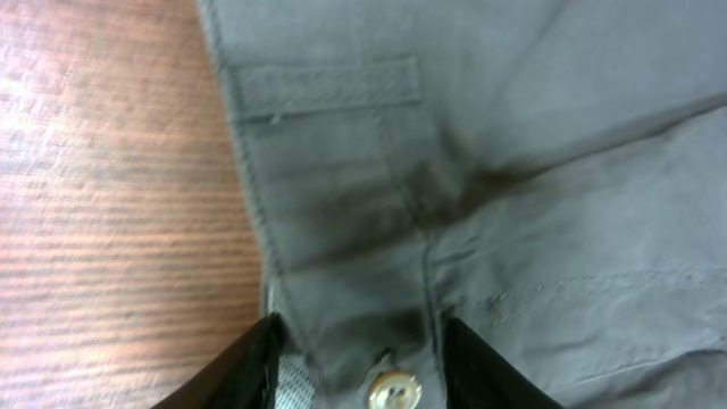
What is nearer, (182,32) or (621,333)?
(182,32)

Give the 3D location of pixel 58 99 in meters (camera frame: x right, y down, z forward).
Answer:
(-0.065, -0.022, 0.077)

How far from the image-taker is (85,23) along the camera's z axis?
7.6 cm

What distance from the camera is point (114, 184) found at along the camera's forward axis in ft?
0.272

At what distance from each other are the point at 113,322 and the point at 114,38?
0.065 metres

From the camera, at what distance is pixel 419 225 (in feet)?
0.354

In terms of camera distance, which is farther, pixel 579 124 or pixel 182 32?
pixel 579 124

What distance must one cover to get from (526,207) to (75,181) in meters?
0.124

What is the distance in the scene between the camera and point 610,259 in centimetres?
13.8

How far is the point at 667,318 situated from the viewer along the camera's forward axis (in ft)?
0.499

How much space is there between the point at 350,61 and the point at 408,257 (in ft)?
0.185

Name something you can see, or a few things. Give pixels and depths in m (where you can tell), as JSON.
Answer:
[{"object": "button", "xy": [394, 391]}, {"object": "waistband", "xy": [342, 193], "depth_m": 0.099}]

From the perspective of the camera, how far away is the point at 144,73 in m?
0.081

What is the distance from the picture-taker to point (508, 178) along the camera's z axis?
116mm

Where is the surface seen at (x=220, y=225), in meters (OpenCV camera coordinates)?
(-0.036, 0.005, 0.093)

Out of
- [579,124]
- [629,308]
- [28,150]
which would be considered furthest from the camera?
[629,308]

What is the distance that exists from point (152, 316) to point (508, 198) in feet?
0.348

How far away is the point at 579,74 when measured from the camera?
11.8cm
